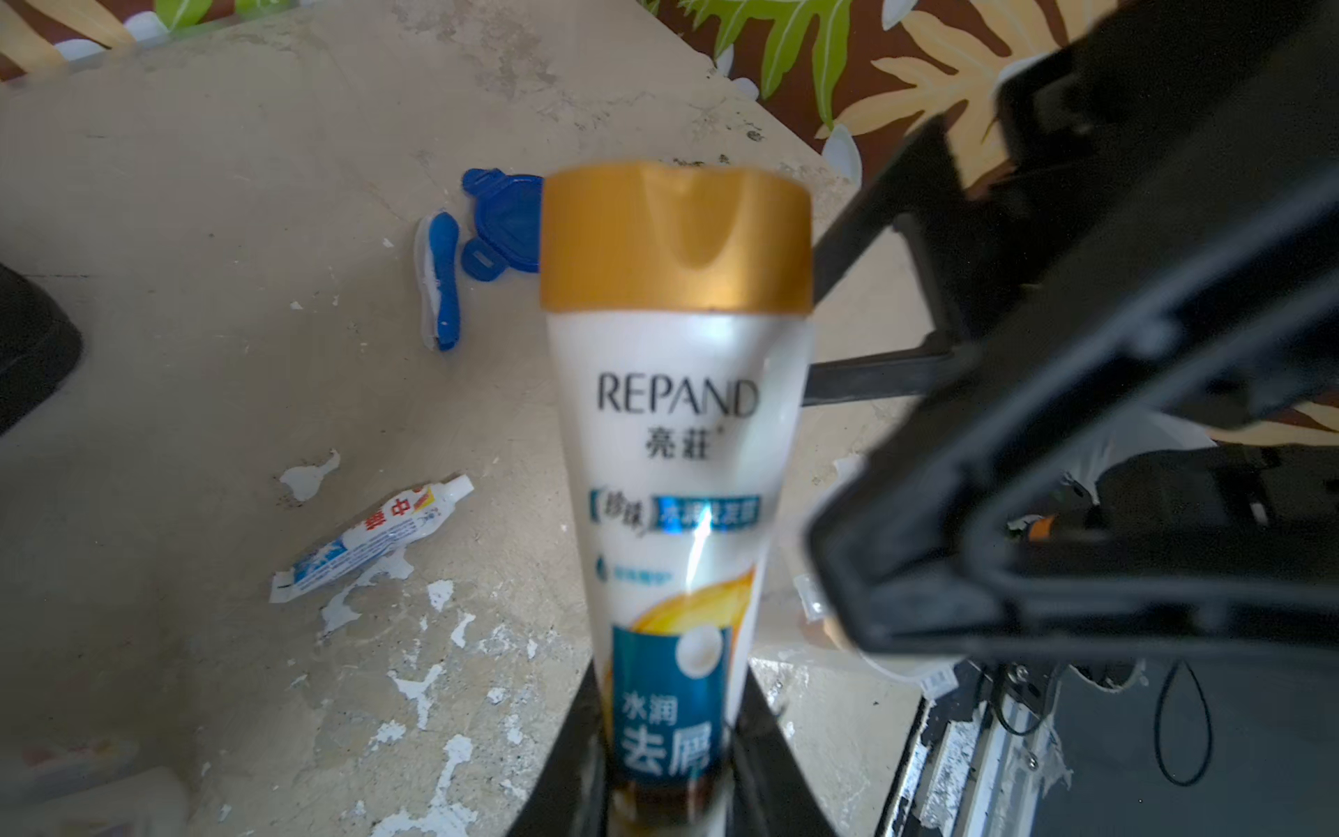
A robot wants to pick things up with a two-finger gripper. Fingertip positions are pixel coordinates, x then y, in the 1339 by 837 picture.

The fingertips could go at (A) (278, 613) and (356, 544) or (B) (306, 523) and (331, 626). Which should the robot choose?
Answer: B

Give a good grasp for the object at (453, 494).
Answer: [[372, 492], [404, 568]]

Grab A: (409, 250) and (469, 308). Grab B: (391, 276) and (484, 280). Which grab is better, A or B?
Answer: B

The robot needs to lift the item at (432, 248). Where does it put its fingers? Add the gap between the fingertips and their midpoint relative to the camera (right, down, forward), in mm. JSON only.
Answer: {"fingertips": [[403, 276], [473, 278]], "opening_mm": 45, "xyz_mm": [-161, -91, 333]}

